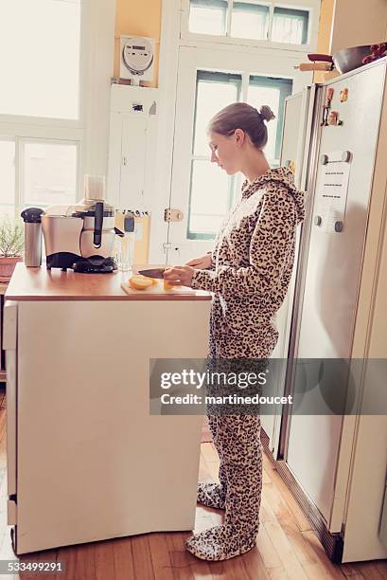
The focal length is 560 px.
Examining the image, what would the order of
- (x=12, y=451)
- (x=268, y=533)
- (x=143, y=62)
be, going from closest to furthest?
(x=12, y=451)
(x=268, y=533)
(x=143, y=62)

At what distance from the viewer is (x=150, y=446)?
6.19 ft

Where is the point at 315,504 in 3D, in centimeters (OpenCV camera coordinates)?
(45, 79, 205)

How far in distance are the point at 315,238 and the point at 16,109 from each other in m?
1.90

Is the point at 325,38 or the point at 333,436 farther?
the point at 325,38

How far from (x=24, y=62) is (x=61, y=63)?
0.20 metres

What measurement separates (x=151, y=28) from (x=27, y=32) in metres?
0.68

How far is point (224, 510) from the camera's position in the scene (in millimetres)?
2184

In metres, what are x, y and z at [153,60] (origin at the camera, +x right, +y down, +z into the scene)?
(-0.22, -1.25, 3.02)

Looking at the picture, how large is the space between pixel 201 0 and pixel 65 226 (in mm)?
1827

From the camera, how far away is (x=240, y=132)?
1.77 metres

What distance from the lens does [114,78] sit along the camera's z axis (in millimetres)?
3012

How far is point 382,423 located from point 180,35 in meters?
2.31

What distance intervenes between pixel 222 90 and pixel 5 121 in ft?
4.04

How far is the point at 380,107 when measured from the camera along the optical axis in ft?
5.39

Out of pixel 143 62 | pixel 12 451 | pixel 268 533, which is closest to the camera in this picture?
pixel 12 451

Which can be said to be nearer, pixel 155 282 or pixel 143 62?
pixel 155 282

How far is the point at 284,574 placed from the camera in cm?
185

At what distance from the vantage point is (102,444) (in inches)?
71.9

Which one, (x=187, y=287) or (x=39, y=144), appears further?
(x=39, y=144)

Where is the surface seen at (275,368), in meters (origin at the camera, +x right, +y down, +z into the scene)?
(0.36, 0.34, 2.44)

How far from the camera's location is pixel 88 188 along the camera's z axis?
2.07m

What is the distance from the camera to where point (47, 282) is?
6.00ft
